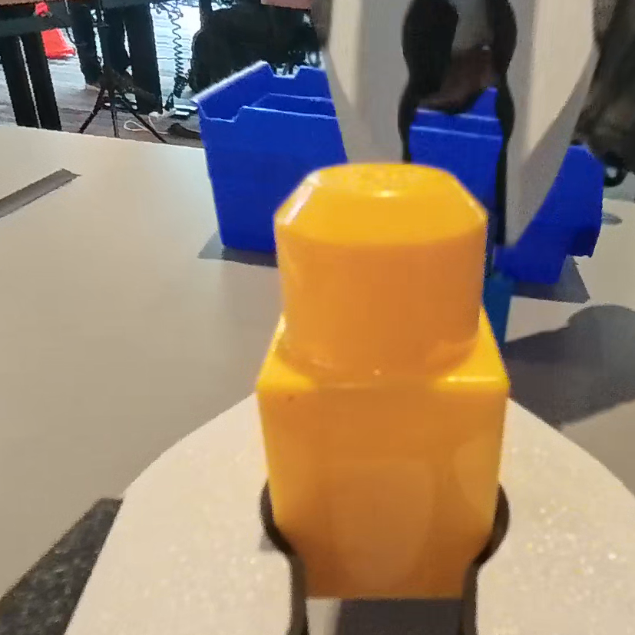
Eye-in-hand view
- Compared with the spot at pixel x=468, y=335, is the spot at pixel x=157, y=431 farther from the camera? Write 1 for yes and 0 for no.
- 1
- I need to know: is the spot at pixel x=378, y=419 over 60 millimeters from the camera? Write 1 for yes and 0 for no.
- 1
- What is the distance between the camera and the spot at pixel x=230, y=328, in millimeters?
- 399 millimeters.
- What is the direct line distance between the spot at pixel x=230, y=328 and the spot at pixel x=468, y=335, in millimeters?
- 329 millimeters.
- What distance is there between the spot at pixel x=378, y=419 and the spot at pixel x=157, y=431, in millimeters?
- 245 millimeters.
